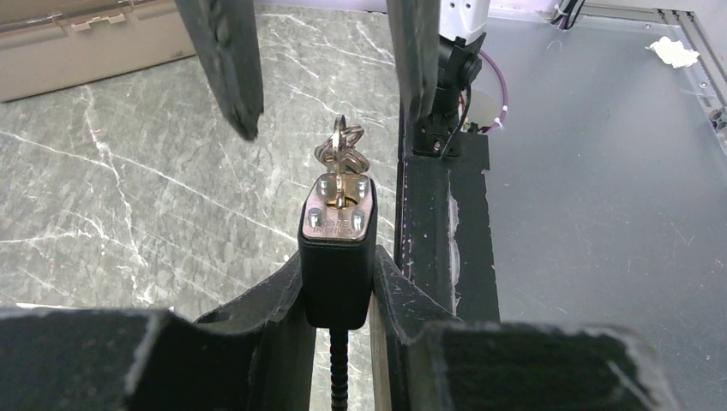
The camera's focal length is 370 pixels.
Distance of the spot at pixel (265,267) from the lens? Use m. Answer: About 0.455 metres from the camera.
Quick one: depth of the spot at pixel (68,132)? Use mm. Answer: Somewhere near 544 millimetres.
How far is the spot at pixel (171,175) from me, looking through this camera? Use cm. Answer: That's 51.5 centimetres.
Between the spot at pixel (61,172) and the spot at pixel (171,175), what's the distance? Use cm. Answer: I get 15.2 centimetres.
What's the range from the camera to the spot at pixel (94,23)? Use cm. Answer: Looks like 51.4 centimetres.
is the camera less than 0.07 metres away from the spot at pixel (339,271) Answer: No.
